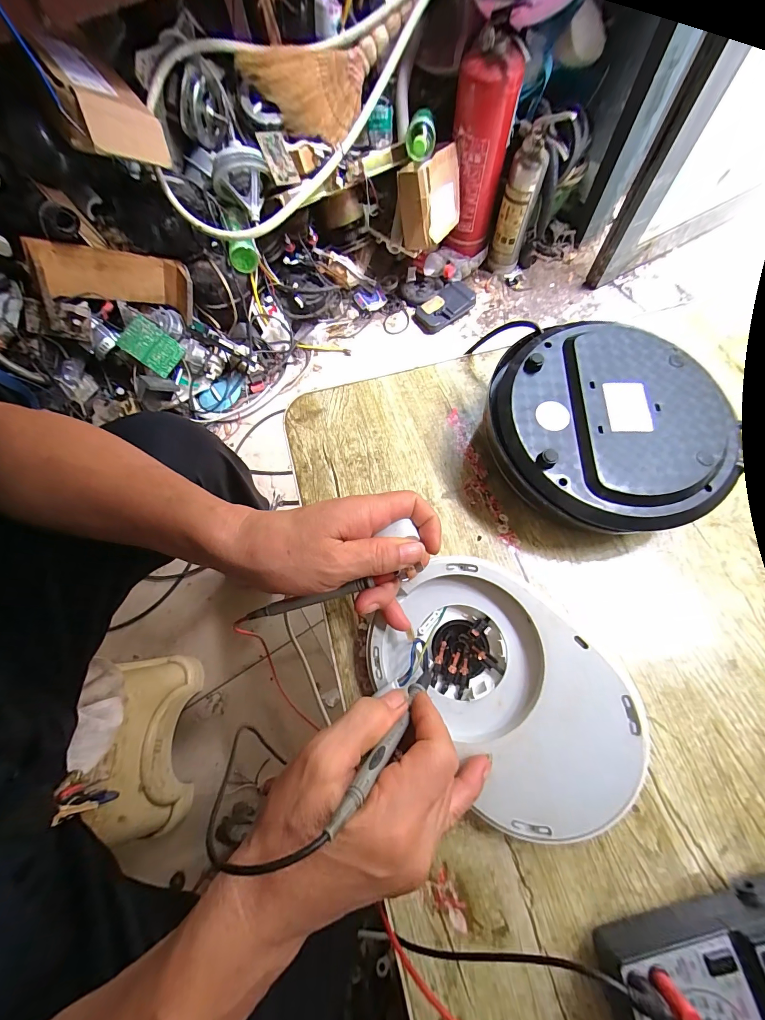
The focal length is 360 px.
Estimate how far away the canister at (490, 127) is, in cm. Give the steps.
Endpoints: (501, 27), (449, 248)
Actual span ≈ 59.4 cm
Apparent span = √((501 − 449)² + (248 − 27)²) = 227 px
Distance from the camera = focal length × actual span ÷ apparent span = 360 × 59.4 ÷ 227 = 94.2 cm
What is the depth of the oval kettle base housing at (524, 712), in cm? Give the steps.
Endpoints: (404, 583), (619, 822)
Actual span ≈ 23.9 cm
Apparent span = √((619 − 404)² + (822 − 583)²) = 321 px
Distance from the camera = focal length × actual span ÷ apparent span = 360 × 23.9 ÷ 321 = 26.8 cm
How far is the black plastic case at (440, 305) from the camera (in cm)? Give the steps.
Endpoints: (419, 328), (470, 288)
Actual span ≈ 18.8 cm
Apparent span = √((470 − 419)² + (328 − 288)²) = 65 px
Distance from the camera = focal length × actual span ÷ apparent span = 360 × 18.8 ÷ 65 = 104.1 cm
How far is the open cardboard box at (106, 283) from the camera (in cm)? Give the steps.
Endpoints: (34, 283), (193, 283)
Actual span ≈ 36.6 cm
Apparent span = 193 − 34 = 159 px
Distance from the camera = focal length × actual span ÷ apparent span = 360 × 36.6 ÷ 159 = 82.9 cm
